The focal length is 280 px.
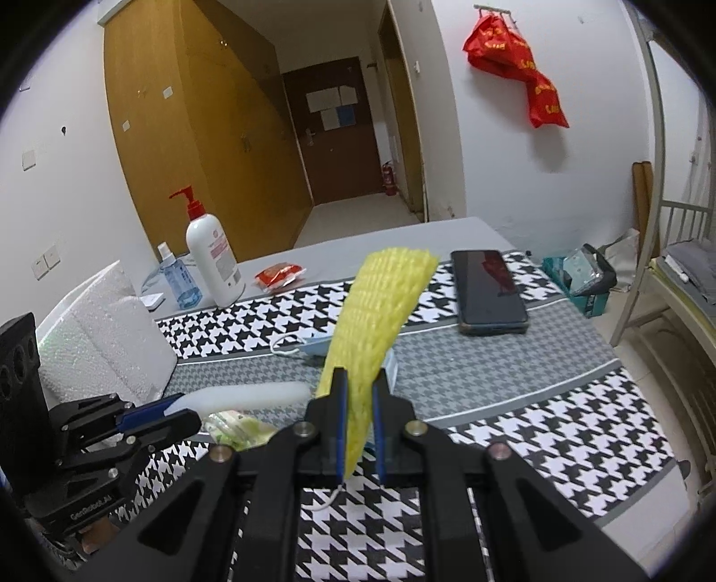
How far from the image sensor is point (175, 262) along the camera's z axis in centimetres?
39.9

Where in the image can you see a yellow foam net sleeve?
(378, 323)

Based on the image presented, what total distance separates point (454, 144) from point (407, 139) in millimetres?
1434

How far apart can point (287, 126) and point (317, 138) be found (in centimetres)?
50.0

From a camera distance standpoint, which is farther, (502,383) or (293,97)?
(293,97)

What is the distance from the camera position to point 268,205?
6.699 ft

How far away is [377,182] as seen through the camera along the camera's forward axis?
3.558 metres

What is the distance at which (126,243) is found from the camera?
44.81 inches

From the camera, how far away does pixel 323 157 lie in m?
3.337

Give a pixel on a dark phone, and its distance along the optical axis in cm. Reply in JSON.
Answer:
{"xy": [490, 291], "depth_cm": 28.9}

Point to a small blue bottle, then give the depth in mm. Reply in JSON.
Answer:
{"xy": [177, 279], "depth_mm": 407}

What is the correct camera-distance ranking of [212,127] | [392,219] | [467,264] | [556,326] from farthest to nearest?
[392,219]
[212,127]
[467,264]
[556,326]

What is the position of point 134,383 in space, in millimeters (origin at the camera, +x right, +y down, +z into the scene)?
(-247, 87, 218)

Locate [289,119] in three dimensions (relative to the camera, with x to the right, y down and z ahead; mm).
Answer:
(-896, -2404, 2897)

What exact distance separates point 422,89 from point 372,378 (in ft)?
5.904

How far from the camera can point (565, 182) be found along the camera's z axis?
41.56 inches

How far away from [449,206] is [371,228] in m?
1.238

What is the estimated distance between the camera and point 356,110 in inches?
116.22

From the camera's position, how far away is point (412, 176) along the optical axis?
8.169ft

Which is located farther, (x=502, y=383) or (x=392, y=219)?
(x=392, y=219)
